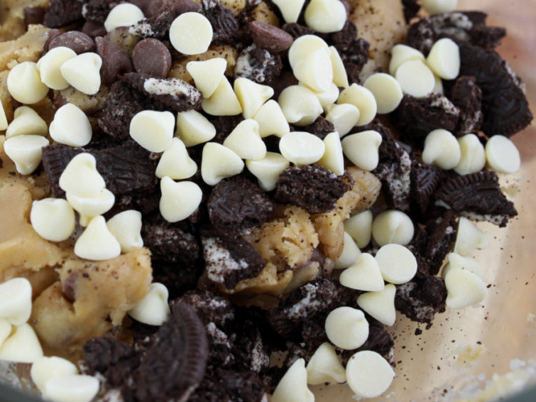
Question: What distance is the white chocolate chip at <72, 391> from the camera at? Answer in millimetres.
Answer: Approximately 226 mm

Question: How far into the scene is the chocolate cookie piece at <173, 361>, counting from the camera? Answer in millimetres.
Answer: Approximately 230 mm

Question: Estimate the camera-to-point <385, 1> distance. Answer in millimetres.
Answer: Approximately 323 mm

